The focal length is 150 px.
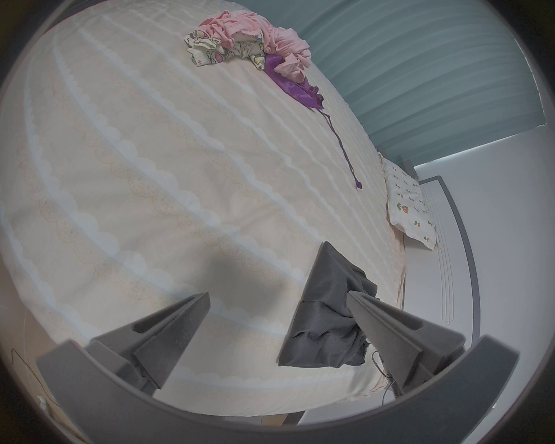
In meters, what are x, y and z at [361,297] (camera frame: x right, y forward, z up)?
(0.050, 0.075, -0.044)

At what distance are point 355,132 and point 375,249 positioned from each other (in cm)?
61.2

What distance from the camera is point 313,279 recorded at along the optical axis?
21.8 cm

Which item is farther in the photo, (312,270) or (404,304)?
(404,304)

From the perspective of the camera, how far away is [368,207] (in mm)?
471

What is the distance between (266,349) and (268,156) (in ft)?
0.854

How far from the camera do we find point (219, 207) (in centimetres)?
15.5

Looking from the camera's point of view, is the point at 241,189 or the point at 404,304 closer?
the point at 241,189

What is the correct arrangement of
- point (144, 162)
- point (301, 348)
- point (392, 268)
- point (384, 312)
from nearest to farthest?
point (384, 312) → point (144, 162) → point (301, 348) → point (392, 268)

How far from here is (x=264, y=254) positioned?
0.180m

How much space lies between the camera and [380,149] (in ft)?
3.937

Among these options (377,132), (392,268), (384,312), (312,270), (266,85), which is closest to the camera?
(384,312)

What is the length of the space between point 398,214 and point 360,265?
0.538 meters

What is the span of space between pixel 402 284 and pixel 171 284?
0.997 m

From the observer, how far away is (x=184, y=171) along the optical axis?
136mm

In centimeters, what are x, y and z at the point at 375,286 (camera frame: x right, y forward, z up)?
(27.2, 34.8, -17.8)

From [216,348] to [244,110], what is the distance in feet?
1.044

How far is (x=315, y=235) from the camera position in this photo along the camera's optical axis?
0.248 metres

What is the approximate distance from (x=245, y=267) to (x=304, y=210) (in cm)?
13.4

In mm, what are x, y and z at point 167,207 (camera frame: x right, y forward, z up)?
(-102, 120, 13)

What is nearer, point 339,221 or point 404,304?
point 339,221

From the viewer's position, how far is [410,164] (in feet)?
3.666

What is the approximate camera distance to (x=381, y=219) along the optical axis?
56.0 centimetres
